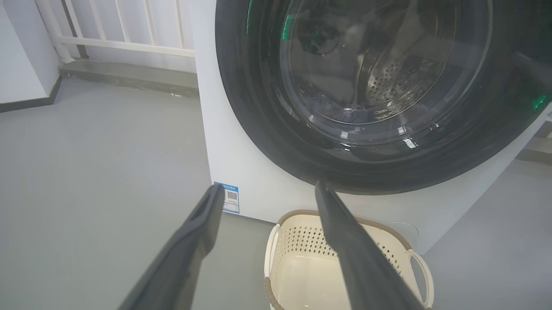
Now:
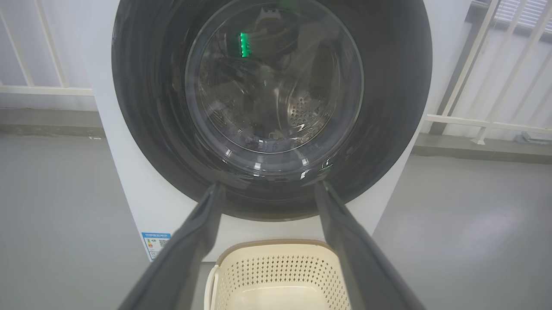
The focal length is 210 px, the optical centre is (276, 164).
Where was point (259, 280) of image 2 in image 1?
[312, 249]
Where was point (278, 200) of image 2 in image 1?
[350, 174]
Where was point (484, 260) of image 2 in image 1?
out of view
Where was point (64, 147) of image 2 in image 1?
[151, 100]
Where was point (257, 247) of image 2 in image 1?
[315, 217]
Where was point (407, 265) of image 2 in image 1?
[474, 275]
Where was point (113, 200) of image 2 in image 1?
[188, 151]
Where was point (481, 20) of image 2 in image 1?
out of view
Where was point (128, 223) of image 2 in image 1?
[199, 173]
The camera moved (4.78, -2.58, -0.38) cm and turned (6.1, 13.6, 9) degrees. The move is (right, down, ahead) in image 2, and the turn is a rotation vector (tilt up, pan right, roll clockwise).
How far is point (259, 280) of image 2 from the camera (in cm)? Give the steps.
Match in image 1: (312, 249)
Lens distortion: small
With the camera's turn undone = (312, 249) rotated by (-6.1, -13.6, -9) degrees = (277, 271)
Disparity in x = 277 - 259 = 18 px
Pixels from centre = 277 - 276 = 1 px
Depth = (focal length * move right - pixels from centre * move ahead) / disparity = (210 * 4.78 - 1 * (-0.38)) / 18 = (1003.8 - (-0.38)) / 18 = 1004.18 / 18 = 55.8 cm
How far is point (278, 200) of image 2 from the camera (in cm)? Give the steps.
Match in image 1: (350, 174)
Lens distortion: small
With the camera's turn undone = (350, 174) rotated by (-6.1, -13.6, -9) degrees = (300, 188)
Disparity in x = 300 - 278 = 22 px
Pixels from centre = 300 - 276 = 24 px
Depth = (focal length * move right - pixels from centre * move ahead) / disparity = (210 * 4.78 - 24 * (-0.38)) / 22 = (1003.8 - (-9.12)) / 22 = 1012.92 / 22 = 46.0 cm
